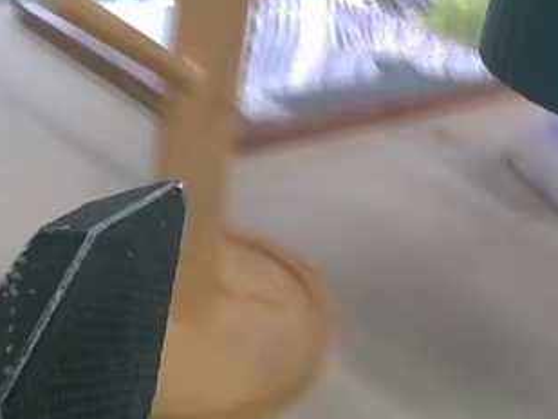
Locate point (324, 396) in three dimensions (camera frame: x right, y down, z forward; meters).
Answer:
(0.016, 0.065, 0.253)

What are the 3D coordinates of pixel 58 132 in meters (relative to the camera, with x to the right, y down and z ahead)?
(-0.121, -0.043, 0.411)

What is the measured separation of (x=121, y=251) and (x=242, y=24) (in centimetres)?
14.8

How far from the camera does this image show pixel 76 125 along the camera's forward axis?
425mm

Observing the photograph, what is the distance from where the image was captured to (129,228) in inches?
3.31

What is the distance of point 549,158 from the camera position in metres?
0.436

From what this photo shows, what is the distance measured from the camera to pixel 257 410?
0.791ft

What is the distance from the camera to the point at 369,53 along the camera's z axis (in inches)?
23.77

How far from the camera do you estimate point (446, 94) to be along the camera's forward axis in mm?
556

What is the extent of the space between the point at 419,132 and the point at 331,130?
80mm

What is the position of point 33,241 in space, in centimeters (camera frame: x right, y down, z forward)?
(-2.5, 0.3, 7.6)

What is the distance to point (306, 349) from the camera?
0.889 ft

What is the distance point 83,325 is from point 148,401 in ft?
0.079

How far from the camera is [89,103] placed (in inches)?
18.08

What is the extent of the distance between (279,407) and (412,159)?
0.258m

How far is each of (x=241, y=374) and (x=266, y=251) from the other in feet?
0.262

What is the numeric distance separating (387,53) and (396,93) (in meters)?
0.107

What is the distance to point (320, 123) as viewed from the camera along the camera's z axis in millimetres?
466
